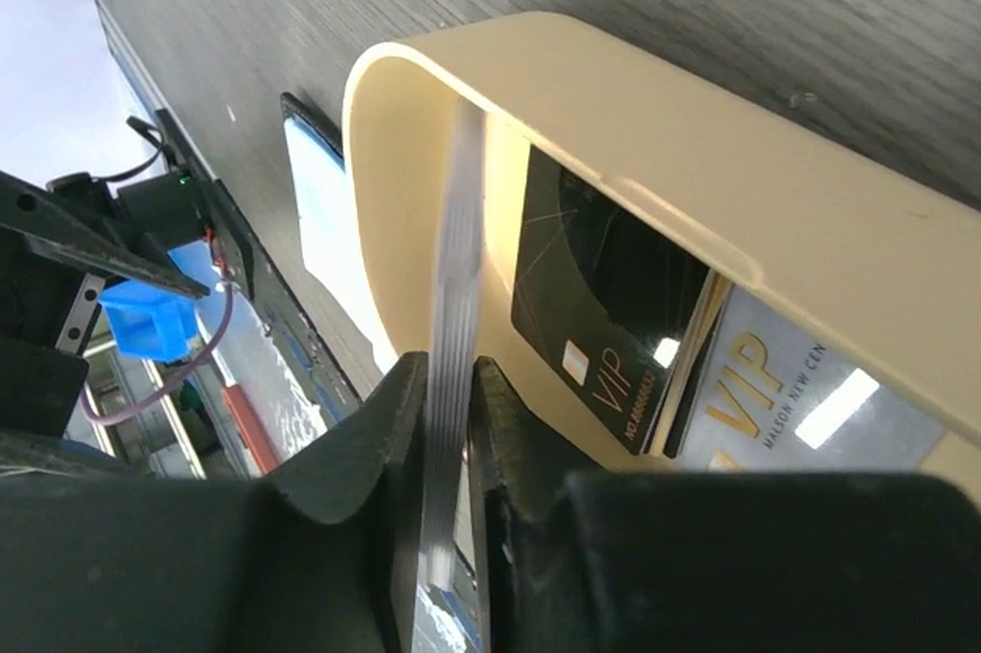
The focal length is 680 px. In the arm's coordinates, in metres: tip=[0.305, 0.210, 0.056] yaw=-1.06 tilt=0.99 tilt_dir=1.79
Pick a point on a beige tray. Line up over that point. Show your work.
Beige tray: at (980, 320)
Where the gripper would land: (573, 307)
Error right in the picture ≈ 0.078 m
Error up in the picture ≈ 0.059 m
Picture right, in the arm's axes = (cos(yaw), sin(yaw)) = (cos(-1.06), sin(-1.06)) = (0.489, -0.872)
Picture up, in the arm's axes = (-sin(yaw), cos(yaw)) = (0.872, 0.489)
Move = error right × picture right + error up × picture up = 0.078 × (0.489, -0.872) + 0.059 × (0.872, 0.489) = (0.090, -0.039) m
Target = tip + move = (0.305, 0.210) + (0.090, -0.039) = (0.395, 0.171) m
Distance to move = √(0.090² + (-0.039)²) = 0.098 m
Already lined up (within 0.02 m)? 0.098 ≥ 0.02, so no
